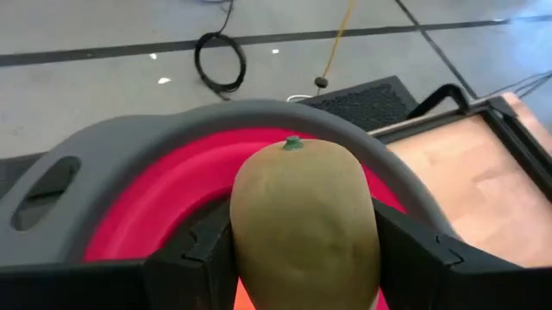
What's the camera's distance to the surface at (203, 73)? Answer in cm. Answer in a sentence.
The estimated depth of the surface at (203, 73) from the camera is 148.8 cm.

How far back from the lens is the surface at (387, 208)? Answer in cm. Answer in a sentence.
In this image, the depth of the surface at (387, 208) is roughly 9.2 cm.

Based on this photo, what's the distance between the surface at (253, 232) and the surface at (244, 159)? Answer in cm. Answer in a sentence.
The actual distance between the surface at (253, 232) and the surface at (244, 159) is close to 9.9 cm.

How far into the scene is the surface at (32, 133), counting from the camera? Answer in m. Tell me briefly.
The depth of the surface at (32, 133) is 1.136 m.

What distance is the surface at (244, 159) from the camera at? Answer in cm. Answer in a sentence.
Looking through the camera, the surface at (244, 159) is about 17.5 cm away.

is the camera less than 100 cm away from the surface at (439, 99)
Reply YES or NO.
YES

